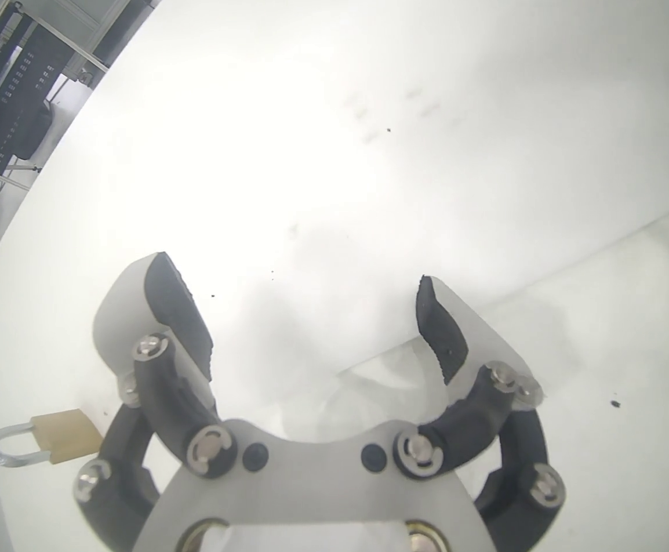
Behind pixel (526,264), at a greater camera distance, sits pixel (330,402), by 2.1 cm.
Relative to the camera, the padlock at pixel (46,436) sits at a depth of 16.7 cm.
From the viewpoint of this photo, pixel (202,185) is 19.2 cm away.
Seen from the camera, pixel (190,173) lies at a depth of 20.0 cm.
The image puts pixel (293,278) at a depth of 15.1 cm.
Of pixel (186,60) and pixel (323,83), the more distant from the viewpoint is pixel (186,60).
